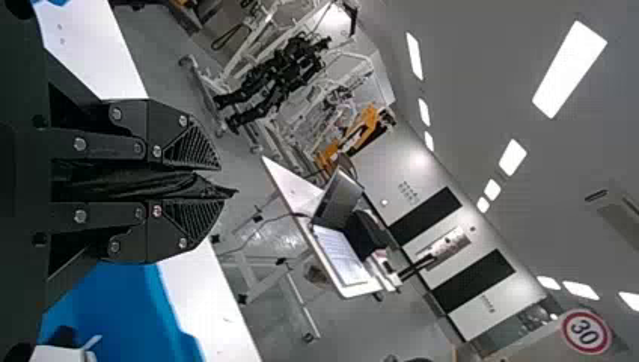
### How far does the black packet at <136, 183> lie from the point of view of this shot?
13 cm

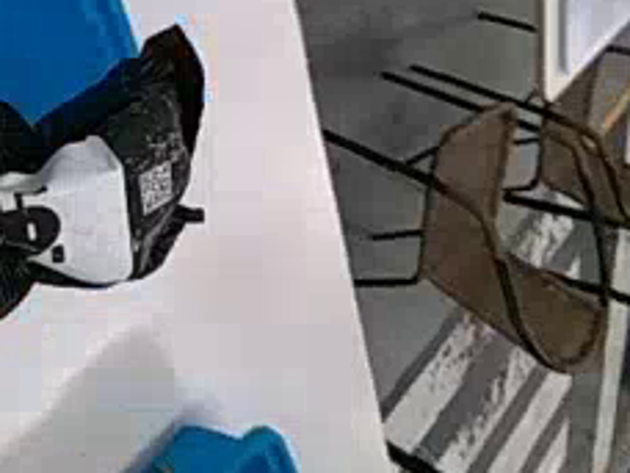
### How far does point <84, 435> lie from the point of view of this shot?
38 cm

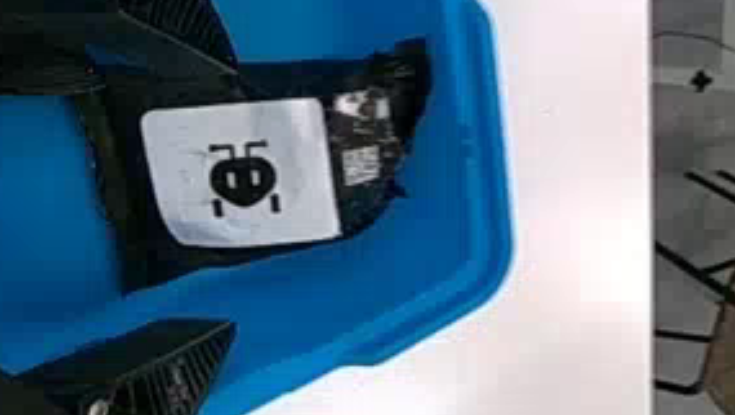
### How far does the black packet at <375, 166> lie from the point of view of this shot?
21 cm

